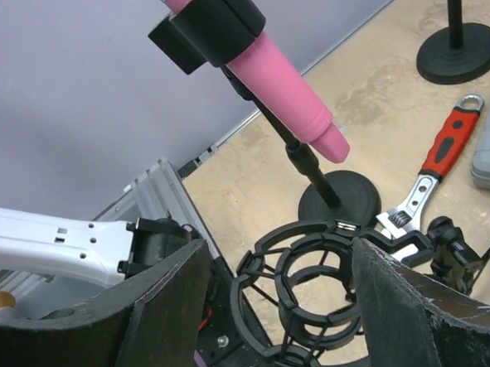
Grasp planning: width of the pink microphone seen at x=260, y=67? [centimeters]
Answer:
3.1 cm
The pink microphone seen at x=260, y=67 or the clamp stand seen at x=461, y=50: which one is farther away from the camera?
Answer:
the clamp stand
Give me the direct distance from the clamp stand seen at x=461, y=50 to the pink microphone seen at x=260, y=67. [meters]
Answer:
0.396 m
